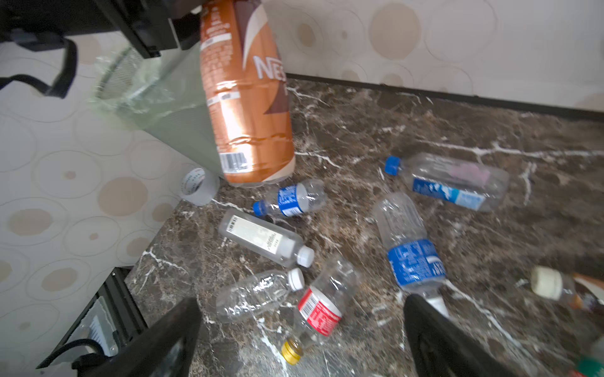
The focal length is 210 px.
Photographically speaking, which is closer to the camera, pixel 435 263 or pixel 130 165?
pixel 435 263

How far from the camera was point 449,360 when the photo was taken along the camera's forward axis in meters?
0.064

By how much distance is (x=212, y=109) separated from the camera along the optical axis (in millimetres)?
142

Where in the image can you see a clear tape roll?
[198, 186]

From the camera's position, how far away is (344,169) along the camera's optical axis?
44.7cm

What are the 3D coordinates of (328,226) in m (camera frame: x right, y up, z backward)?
(0.053, -0.072, -0.409)

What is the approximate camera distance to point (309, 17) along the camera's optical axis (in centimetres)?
50.1

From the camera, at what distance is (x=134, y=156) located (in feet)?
1.783

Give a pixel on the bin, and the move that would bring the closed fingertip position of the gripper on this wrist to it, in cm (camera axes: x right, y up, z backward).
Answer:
(170, 107), offset (-20.0, 16.4, -22.8)

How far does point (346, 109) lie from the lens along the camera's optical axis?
0.514 meters

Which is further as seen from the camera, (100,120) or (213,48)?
(100,120)

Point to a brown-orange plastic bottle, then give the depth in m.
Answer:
[248,98], 0.134 m

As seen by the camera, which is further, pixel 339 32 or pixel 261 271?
pixel 339 32

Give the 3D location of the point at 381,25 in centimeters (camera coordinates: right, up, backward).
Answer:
(16.1, 30.6, -42.7)

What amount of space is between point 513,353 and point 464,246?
0.122 meters

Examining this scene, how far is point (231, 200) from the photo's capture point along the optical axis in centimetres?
53.4

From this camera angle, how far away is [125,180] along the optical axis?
0.545 meters

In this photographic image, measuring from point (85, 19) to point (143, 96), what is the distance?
8.66 inches

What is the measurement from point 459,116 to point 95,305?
0.951m

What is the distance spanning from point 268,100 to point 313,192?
0.873ft
